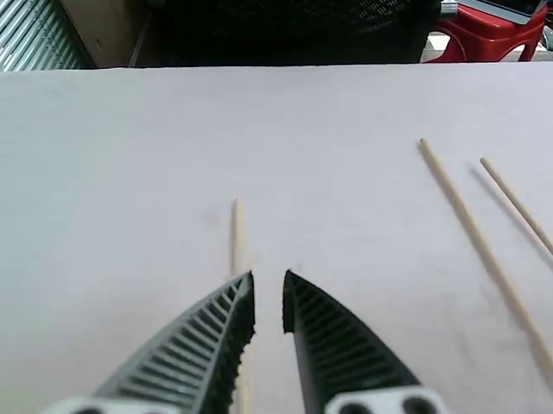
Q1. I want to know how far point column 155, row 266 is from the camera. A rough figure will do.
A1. I'd estimate 10 in.

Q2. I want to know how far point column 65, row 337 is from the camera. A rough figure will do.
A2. I'd estimate 9 in.

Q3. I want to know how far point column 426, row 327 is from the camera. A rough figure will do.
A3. I'd estimate 9 in.

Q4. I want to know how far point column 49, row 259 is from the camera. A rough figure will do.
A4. I'd estimate 10 in.

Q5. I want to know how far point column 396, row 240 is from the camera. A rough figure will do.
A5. I'd estimate 10 in.

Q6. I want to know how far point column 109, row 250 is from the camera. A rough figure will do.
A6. I'd estimate 10 in.

